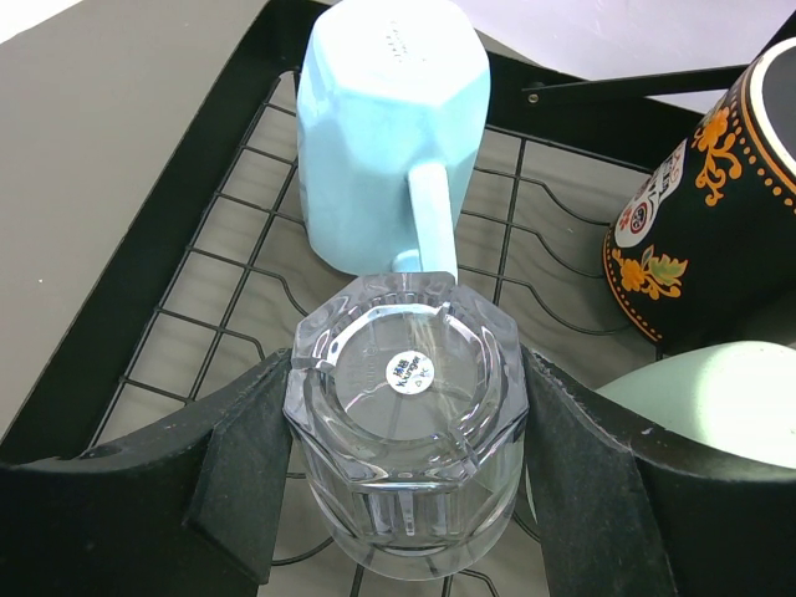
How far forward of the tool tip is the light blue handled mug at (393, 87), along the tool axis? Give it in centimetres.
7.4 centimetres

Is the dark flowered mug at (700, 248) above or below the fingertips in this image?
above

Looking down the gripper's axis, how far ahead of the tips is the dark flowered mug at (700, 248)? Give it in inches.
2.4 inches

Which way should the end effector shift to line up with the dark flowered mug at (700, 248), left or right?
right

